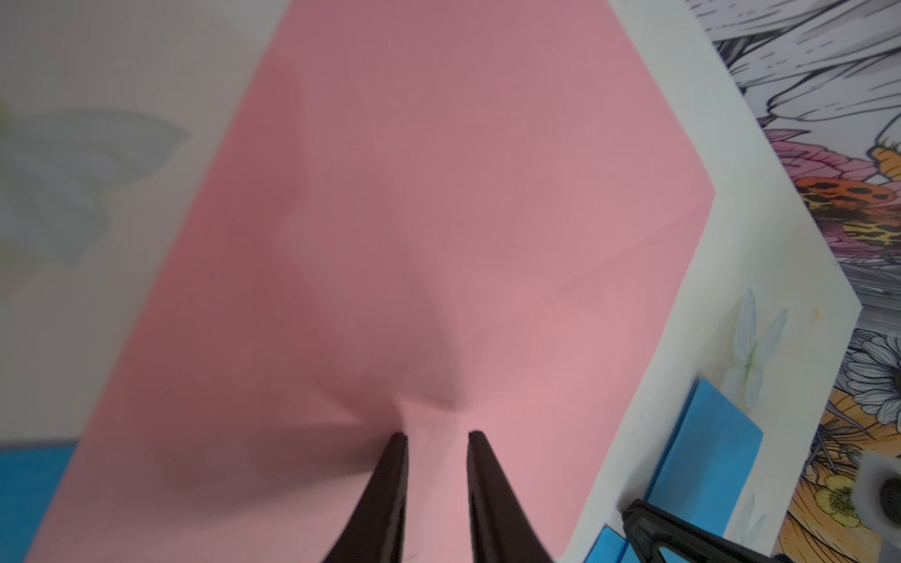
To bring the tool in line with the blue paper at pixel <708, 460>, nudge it right.
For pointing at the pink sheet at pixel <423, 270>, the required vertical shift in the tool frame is up.
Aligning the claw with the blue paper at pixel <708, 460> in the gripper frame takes 20 cm to the right and 14 cm down.
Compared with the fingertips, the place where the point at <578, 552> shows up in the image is lower.
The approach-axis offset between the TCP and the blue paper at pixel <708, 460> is 9 cm.
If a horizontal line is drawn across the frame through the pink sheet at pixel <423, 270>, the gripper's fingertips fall below it.
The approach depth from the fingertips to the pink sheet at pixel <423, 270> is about 2 cm.
